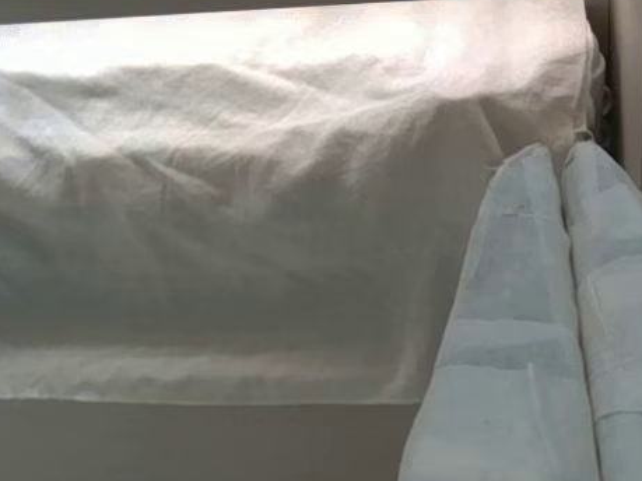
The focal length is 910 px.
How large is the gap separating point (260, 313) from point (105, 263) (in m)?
0.161

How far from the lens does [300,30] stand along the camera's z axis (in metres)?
0.908

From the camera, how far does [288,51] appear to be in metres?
0.902

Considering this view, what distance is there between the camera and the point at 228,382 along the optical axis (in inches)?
35.92

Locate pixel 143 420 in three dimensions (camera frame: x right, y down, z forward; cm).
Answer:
(-17.3, 18.1, 97.4)

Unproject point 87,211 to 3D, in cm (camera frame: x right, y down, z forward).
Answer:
(-21.6, -2.8, 92.5)

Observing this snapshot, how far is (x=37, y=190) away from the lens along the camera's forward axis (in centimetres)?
93.2

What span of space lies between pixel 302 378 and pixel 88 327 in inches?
9.05

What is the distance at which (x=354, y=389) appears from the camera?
88.1 cm

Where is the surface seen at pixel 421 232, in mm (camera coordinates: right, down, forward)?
(94, -7, 831)

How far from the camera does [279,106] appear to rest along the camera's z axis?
34.59 inches

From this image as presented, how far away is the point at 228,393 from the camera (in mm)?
914

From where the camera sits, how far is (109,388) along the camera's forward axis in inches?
37.15

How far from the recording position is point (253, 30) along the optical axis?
0.924m

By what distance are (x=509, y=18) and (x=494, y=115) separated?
135 millimetres
